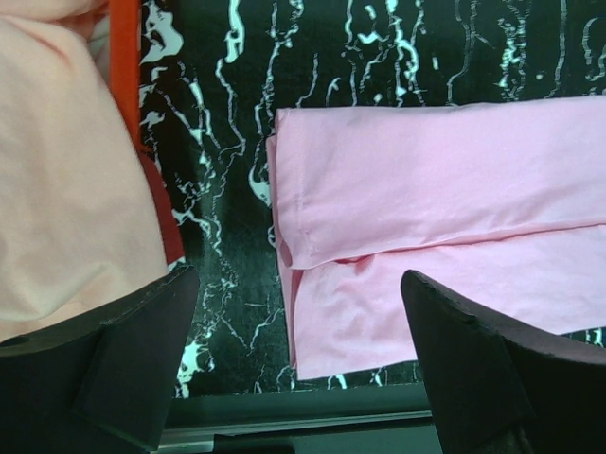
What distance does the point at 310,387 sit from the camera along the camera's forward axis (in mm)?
329

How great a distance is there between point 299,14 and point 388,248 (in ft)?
0.657

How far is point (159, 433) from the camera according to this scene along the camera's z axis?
11.2 cm

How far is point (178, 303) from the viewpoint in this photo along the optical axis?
0.410 ft

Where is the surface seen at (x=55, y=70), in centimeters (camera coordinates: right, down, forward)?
(-13.8, -8.9, 20.2)

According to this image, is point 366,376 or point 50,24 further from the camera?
point 366,376

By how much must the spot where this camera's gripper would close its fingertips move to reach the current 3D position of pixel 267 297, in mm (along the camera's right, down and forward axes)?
(-29, 37, 162)

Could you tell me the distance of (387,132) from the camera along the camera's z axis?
0.982ft

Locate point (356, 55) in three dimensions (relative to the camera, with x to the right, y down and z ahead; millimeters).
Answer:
(42, -143, 299)

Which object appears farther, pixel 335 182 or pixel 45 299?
pixel 335 182

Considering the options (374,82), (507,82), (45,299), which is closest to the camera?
(45,299)

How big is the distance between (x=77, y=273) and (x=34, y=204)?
0.140ft

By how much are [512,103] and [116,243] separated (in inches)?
12.93

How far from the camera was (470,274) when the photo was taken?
1.113 feet

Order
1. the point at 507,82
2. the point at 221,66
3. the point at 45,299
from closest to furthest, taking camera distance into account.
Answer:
the point at 45,299 < the point at 221,66 < the point at 507,82

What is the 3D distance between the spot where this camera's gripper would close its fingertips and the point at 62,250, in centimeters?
13.2

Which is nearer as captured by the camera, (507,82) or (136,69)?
(136,69)

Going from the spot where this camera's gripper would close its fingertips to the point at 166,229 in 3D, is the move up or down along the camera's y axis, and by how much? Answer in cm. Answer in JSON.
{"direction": "up", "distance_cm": 2.0}

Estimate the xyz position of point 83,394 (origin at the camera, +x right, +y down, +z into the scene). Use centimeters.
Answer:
(-4.3, 3.2, 7.2)

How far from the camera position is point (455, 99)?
31.8 centimetres

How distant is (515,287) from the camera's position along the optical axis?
346mm

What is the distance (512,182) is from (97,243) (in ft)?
1.098

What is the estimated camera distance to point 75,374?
0.227 ft

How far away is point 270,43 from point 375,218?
0.163 metres

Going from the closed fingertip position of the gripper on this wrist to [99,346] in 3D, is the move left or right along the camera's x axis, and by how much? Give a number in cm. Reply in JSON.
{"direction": "left", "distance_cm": 4.1}

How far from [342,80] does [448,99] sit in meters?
0.096

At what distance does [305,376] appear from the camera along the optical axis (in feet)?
1.019
